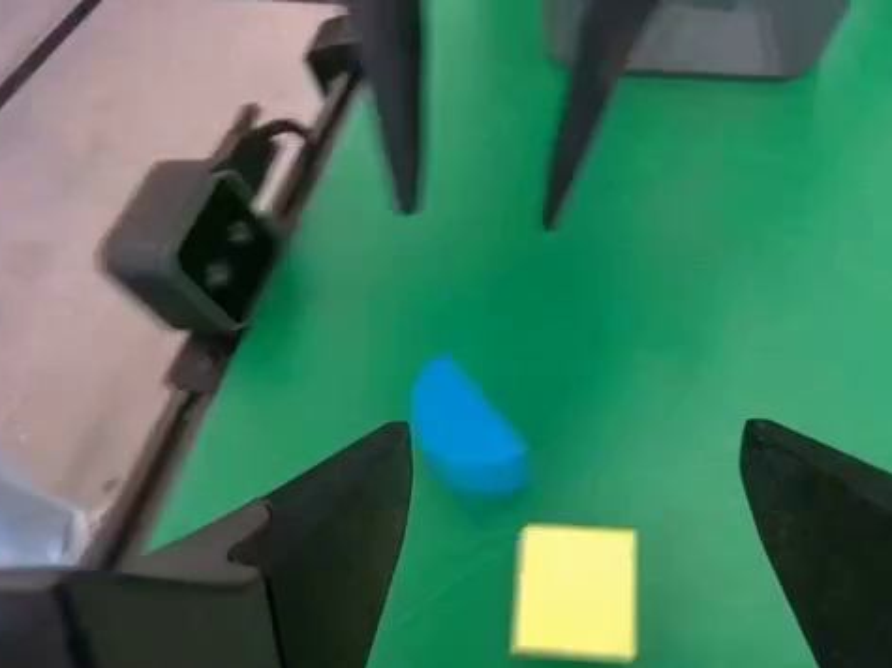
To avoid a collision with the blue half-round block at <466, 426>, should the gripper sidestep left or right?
right
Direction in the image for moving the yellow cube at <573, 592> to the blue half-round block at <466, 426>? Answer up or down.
up
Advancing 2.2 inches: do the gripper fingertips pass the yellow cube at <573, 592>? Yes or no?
yes
